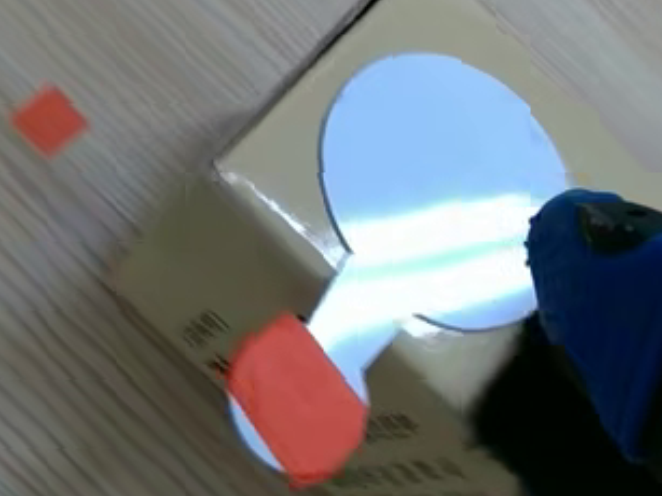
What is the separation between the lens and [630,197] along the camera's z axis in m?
0.23

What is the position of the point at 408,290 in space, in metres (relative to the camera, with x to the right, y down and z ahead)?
(0.017, 0.009, 0.188)

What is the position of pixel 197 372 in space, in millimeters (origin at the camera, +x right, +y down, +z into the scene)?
(-43, 39, 269)

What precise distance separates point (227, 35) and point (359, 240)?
5.97 inches

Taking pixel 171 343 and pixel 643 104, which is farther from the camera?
pixel 643 104

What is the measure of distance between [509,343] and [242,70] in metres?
0.16

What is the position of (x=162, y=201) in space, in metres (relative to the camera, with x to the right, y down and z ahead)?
(-0.057, -0.016, 0.280)

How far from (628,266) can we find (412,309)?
0.298ft

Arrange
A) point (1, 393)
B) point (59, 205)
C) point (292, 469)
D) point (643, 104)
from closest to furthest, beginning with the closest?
1. point (292, 469)
2. point (1, 393)
3. point (59, 205)
4. point (643, 104)

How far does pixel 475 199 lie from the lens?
20.2 centimetres

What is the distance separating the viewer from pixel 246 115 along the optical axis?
0.30 meters

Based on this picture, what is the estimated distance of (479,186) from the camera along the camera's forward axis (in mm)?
204

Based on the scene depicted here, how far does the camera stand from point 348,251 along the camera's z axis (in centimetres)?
18.4

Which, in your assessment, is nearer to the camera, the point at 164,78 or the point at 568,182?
the point at 568,182

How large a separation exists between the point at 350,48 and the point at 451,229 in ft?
0.16

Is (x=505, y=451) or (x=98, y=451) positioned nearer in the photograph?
(x=505, y=451)

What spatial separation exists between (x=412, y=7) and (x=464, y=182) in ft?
0.16

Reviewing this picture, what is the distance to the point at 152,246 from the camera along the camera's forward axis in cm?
22.0

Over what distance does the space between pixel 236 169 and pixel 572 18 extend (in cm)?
26.4

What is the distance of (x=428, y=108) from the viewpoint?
8.05 inches

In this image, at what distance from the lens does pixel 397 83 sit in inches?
7.99

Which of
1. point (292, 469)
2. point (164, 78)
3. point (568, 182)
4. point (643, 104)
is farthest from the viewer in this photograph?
point (643, 104)

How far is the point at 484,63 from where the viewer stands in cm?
21.7
